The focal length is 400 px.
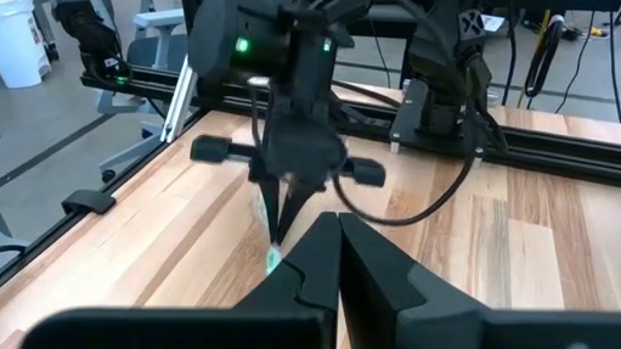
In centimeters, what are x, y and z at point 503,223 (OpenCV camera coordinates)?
(21.3, 5.3, 44.0)

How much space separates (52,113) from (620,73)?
3.774 m

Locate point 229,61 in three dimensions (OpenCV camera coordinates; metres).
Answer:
(-0.061, -0.085, 0.292)

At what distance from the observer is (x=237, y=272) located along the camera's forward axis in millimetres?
385

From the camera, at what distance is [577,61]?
288.9cm

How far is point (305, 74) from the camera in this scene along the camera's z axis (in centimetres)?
32.6

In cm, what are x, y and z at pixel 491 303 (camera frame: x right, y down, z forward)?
(16.3, 11.6, 36.1)

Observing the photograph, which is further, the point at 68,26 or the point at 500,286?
the point at 68,26

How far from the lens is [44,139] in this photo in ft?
6.845

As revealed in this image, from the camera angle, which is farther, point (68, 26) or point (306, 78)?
point (68, 26)

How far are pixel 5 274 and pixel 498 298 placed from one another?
1.534ft

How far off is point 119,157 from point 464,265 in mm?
1753

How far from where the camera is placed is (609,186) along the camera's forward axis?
1.603 ft

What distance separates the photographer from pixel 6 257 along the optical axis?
38.5 centimetres

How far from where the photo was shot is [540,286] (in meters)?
0.375

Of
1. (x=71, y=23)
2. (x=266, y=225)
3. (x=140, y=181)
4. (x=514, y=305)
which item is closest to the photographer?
(x=514, y=305)

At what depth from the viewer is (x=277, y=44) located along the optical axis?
31.1 centimetres

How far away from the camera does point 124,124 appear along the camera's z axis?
220.9cm

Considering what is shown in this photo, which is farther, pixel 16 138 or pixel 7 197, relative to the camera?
pixel 16 138

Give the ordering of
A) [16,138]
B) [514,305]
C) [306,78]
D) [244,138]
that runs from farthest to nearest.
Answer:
[16,138] > [244,138] > [514,305] > [306,78]

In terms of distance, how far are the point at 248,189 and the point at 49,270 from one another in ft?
0.728

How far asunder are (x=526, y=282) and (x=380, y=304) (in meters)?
0.375

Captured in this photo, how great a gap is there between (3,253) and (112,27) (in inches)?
17.51
